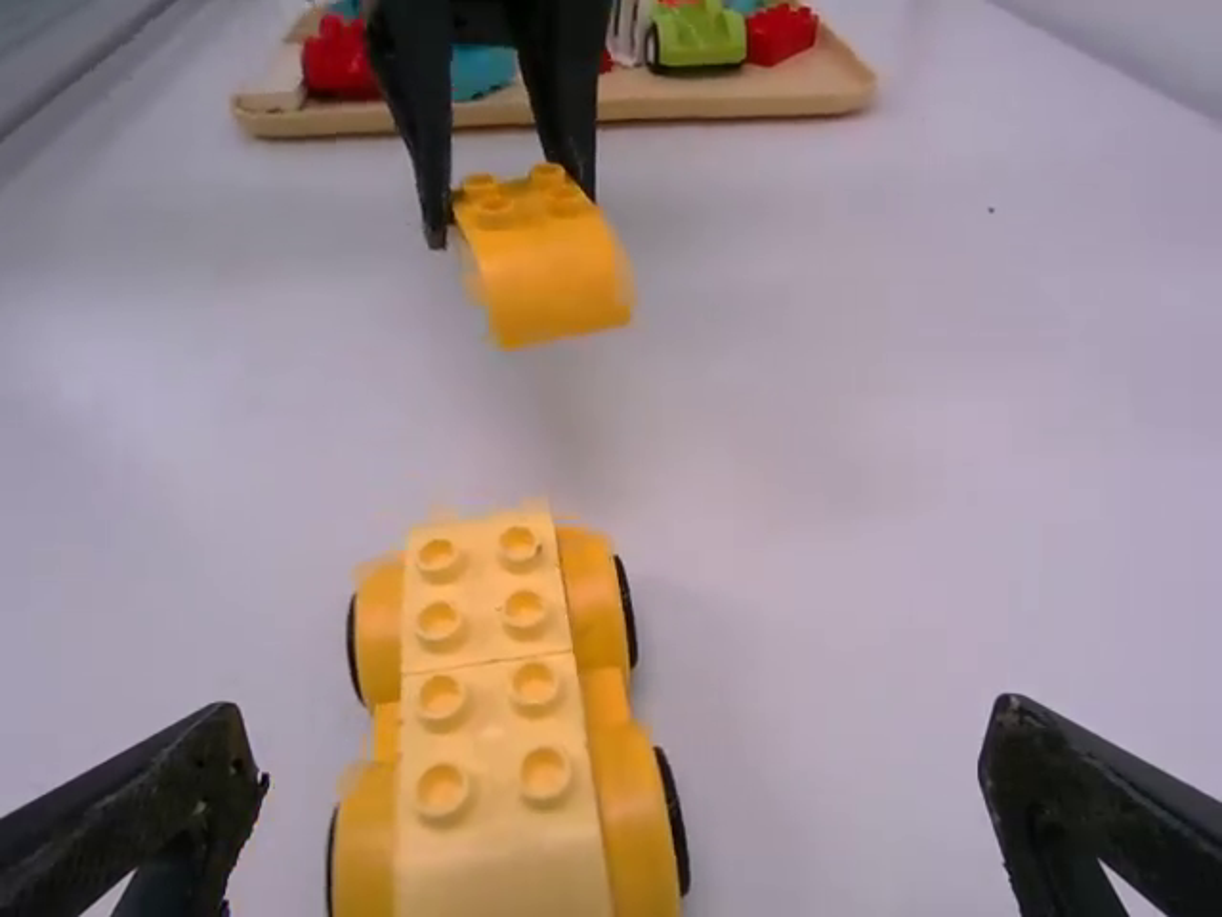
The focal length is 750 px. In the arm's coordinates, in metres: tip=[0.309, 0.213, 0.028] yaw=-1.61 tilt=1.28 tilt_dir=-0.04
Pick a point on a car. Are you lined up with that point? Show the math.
Car: at (503, 726)
Spot straight below the gripper: (619, 848)
Offset right in the image ≈ -0.020 m
Offset up in the image ≈ 0.017 m
Image right, in the arm's axes = (cos(yaw), sin(yaw)) = (cos(-1.61), sin(-1.61)) = (-0.039, -0.999)
Image up, in the arm's axes = (-sin(yaw), cos(yaw)) = (0.999, -0.039)
Move = offset right × image right + offset up × image up = -0.020 × (-0.039, -0.999) + 0.017 × (0.999, -0.039) = (0.018, 0.019) m
Target = tip + move = (0.309, 0.213) + (0.018, 0.019) = (0.327, 0.232) m
Distance to move = √(0.018² + 0.019²) = 0.026 m
Lined up (within 0.02 m)? 0.026 ≥ 0.02, so no
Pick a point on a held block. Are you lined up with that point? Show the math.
Held block: at (545, 268)
Spot straight below the gripper: (619, 848)
Offset right in the image ≈ -0.016 m
Offset up in the image ≈ 0.104 m
Image right, in the arm's axes = (cos(yaw), sin(yaw)) = (cos(-1.61), sin(-1.61)) = (-0.039, -0.999)
Image up, in the arm's axes = (-sin(yaw), cos(yaw)) = (0.999, -0.039)
Move = offset right × image right + offset up × image up = -0.016 × (-0.039, -0.999) + 0.104 × (0.999, -0.039) = (0.105, 0.012) m
Target = tip + move = (0.309, 0.213) + (0.105, 0.012) = (0.414, 0.225) m
Distance to move = √(0.105² + 0.012²) = 0.106 m
Lined up (within 0.02 m)? 0.106 ≥ 0.02, so no
